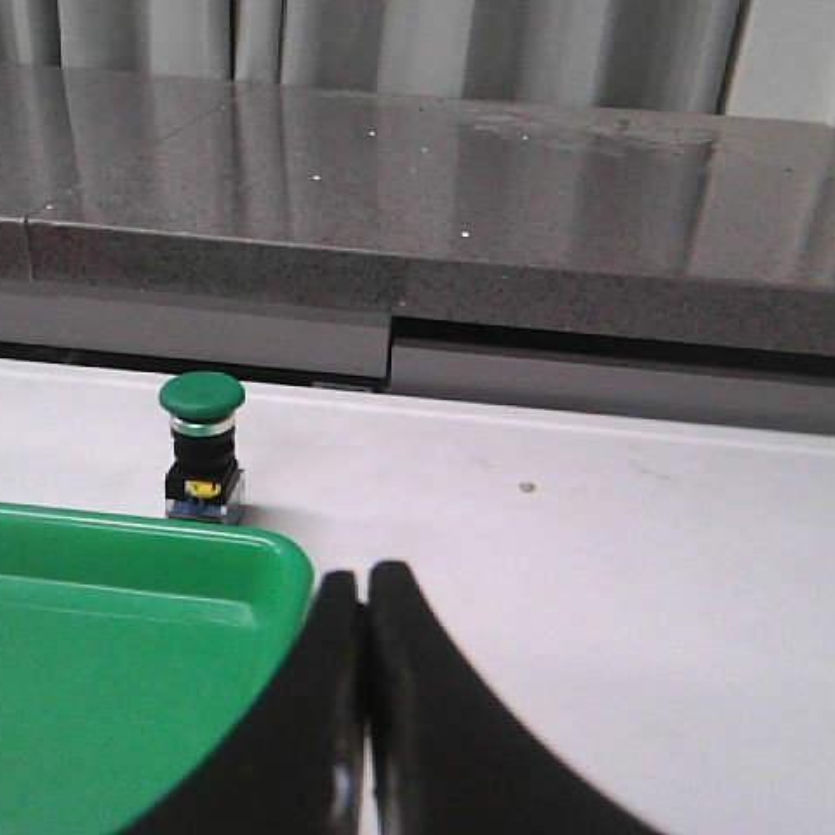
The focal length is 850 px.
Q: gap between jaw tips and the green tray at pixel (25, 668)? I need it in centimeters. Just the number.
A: 26.4
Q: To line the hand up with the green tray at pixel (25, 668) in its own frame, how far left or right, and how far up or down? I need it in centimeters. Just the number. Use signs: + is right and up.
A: -13.3, -14.4
